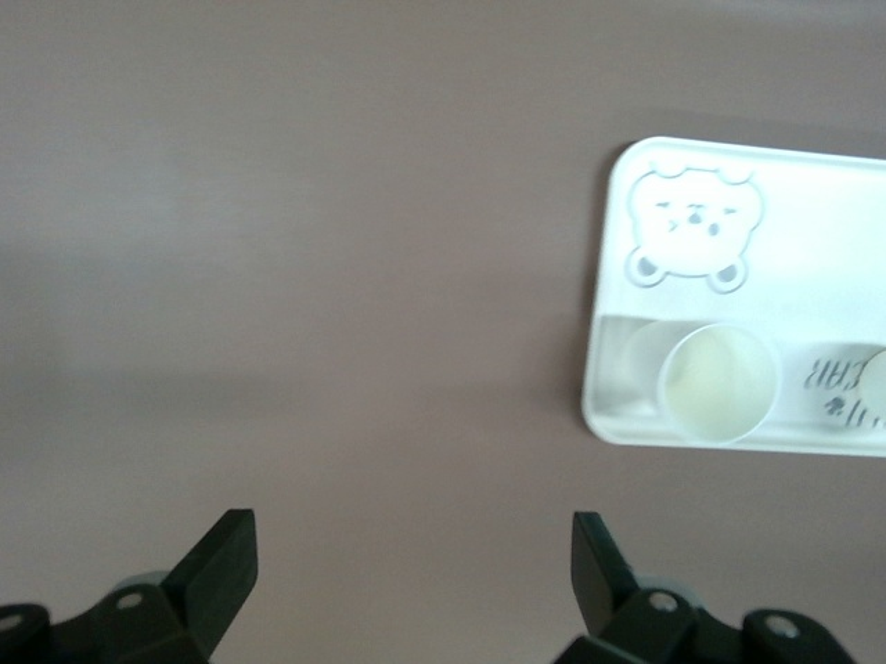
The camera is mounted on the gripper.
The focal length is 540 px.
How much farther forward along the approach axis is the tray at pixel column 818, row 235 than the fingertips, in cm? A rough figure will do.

24 centimetres.

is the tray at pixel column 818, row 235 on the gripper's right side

Yes.

